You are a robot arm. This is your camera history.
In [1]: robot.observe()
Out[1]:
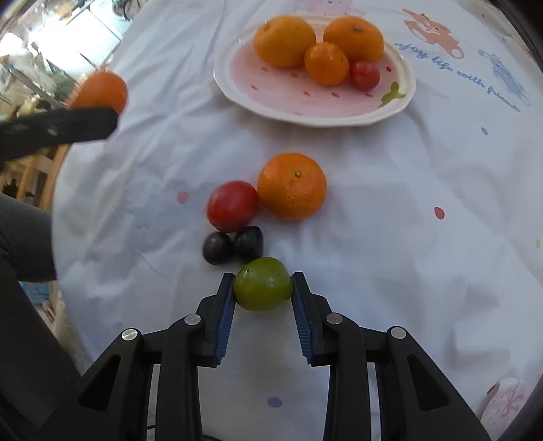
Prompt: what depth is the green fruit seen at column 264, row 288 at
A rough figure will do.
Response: 4 inches

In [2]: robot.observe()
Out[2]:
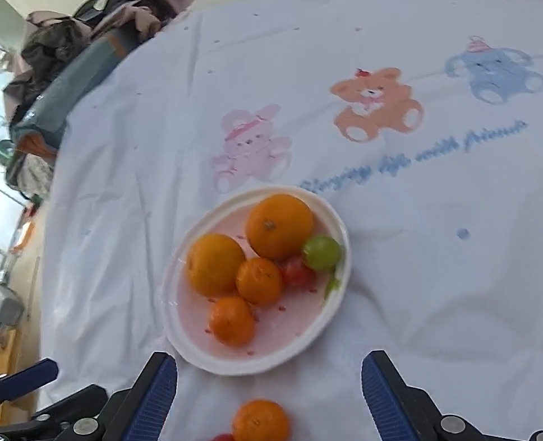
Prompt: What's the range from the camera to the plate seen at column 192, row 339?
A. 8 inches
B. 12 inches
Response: B

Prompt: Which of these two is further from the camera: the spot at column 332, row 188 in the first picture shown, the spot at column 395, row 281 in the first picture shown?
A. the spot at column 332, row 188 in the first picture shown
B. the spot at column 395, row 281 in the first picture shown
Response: A

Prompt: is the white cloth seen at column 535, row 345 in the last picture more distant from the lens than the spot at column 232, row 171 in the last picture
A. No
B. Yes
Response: A

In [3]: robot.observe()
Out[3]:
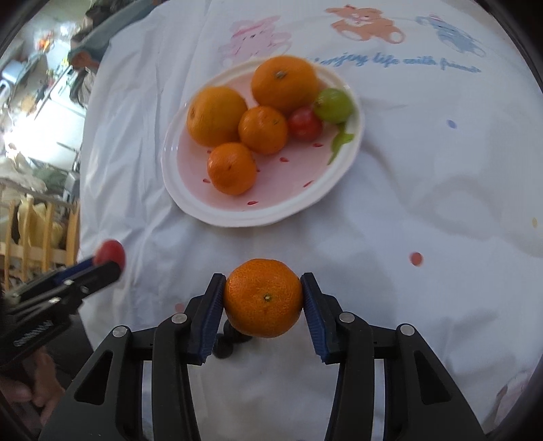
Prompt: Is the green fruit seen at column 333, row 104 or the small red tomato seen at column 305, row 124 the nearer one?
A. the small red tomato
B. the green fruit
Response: B

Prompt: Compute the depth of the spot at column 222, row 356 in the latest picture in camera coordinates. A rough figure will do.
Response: 5 inches

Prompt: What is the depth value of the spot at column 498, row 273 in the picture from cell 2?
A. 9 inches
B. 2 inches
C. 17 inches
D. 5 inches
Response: A

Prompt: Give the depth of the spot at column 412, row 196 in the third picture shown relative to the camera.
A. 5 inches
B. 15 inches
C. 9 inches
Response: A

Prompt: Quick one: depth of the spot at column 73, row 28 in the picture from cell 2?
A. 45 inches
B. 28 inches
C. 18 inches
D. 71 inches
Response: B

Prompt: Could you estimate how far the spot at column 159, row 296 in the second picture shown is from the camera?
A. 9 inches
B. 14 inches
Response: B

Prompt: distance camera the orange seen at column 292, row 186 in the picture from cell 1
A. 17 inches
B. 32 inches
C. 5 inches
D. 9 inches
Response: C

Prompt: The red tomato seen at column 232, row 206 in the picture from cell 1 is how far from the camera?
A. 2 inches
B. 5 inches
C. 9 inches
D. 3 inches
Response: B

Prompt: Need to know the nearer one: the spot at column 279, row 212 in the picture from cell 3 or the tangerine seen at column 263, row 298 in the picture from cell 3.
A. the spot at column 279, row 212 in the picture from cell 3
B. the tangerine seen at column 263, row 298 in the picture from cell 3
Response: B

